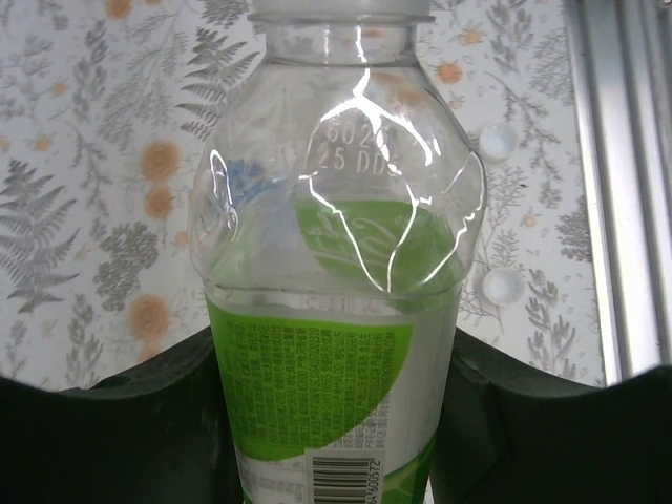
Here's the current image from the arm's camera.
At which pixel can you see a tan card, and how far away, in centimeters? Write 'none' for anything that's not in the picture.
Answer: none
Find the distance between pixel x=321, y=485 and the camera. (in centimeters) No need to be exact.
Answer: 9 cm
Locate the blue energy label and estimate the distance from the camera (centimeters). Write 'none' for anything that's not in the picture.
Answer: none
Not the pixel distance, the real one: how far is pixel x=55, y=204 from the green label at x=315, y=389? (in centimeters) No need to be exact. Write 'none' for anything that's not in the picture.
Answer: 42 cm
